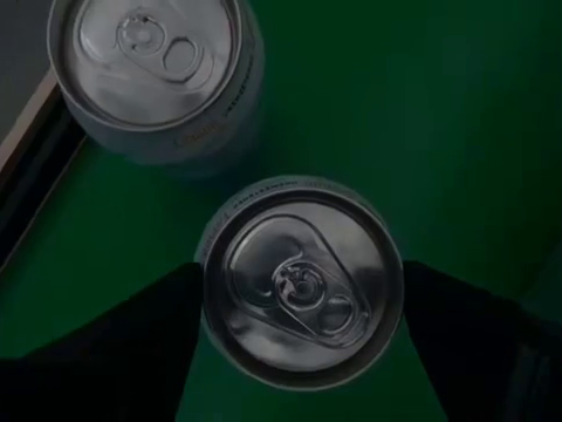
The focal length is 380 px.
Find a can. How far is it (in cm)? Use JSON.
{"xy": [297, 256], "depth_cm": 10.2}
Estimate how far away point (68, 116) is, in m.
0.214
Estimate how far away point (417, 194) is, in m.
0.220
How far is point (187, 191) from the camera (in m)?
0.224
